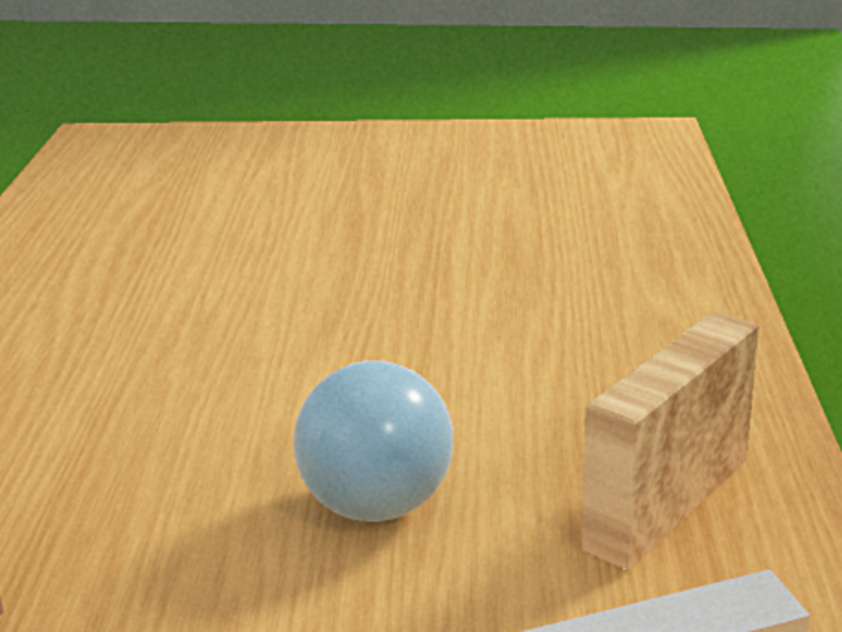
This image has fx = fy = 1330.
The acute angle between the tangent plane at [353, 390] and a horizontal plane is 21°.
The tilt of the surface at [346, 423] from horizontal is 47°.
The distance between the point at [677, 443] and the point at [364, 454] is 8 centimeters.
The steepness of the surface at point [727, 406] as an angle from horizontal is 90°.
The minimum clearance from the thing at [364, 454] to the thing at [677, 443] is 4 centimeters.
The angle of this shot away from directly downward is 63°.
